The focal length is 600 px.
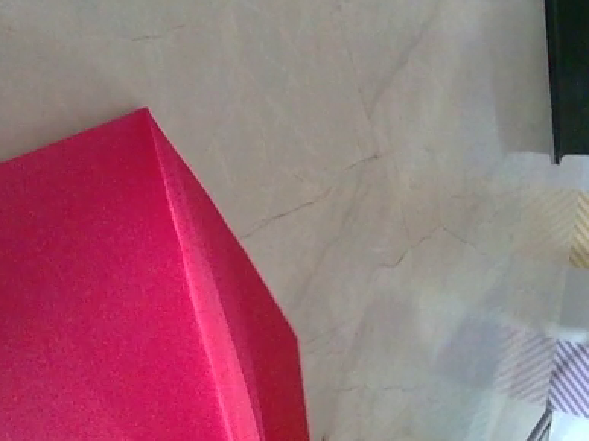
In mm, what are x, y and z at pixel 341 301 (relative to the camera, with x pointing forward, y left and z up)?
(220, -17, -30)

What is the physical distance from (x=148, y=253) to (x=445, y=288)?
21.3 cm

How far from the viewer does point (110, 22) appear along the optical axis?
12.3cm

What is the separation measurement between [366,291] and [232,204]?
3.68 inches

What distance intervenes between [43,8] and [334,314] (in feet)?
0.465

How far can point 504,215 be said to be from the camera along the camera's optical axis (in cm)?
39.2

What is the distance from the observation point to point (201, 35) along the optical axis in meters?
0.145

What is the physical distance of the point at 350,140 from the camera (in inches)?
8.27

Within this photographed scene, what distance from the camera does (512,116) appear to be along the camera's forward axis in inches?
14.82

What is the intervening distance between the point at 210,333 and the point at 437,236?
16.8 centimetres

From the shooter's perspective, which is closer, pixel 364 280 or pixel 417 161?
pixel 364 280

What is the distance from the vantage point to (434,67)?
26.2 centimetres

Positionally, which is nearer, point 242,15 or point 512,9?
point 242,15

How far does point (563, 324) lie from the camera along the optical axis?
69.2 centimetres

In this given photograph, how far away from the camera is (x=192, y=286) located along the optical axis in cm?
14.9

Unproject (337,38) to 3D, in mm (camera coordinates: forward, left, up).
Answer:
(195, -14, 58)

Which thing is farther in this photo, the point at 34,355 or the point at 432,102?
the point at 432,102

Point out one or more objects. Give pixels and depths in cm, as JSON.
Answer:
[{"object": "paper plane", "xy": [15, 383], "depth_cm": 11.2}]
